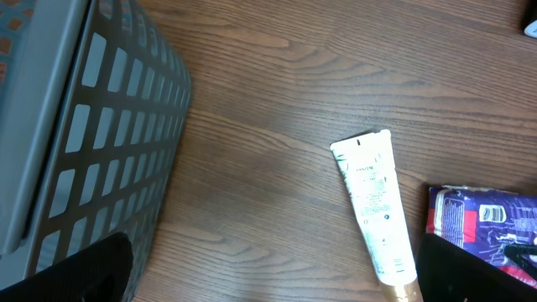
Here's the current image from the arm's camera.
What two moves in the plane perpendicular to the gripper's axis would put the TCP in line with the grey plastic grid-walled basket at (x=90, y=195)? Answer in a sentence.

It's 4.5 in left and 1.1 in down in the gripper's frame.

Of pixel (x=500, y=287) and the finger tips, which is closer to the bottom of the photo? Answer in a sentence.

Pixel (x=500, y=287) is closer to the bottom edge than the finger tips.

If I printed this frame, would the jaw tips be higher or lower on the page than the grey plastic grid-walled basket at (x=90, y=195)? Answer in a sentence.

The jaw tips are lower in the frame.

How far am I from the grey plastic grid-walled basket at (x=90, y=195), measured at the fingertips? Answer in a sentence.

The distance separating the grey plastic grid-walled basket from the fingertips is 5.4 in.

